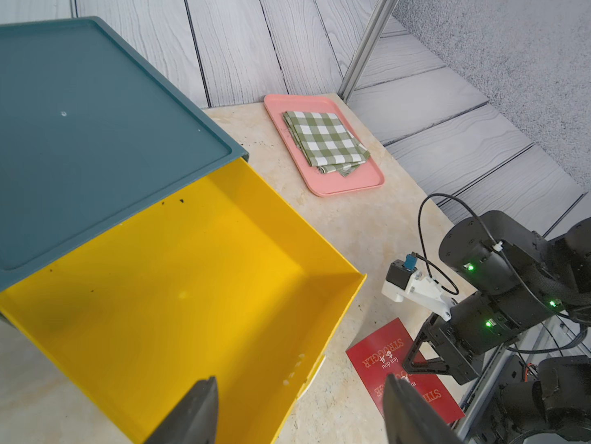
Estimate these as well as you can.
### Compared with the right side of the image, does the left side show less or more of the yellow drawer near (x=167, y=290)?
more

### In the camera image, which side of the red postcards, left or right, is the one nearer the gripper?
left

